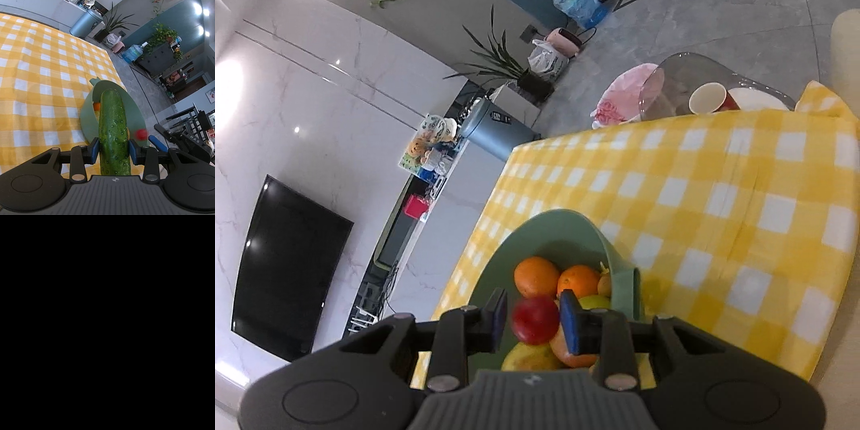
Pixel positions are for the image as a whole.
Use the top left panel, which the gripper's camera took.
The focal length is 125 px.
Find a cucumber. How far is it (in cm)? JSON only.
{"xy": [113, 130], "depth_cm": 13.5}
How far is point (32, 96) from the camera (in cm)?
20.7
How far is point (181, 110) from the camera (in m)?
4.050
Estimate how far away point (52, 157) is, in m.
0.077
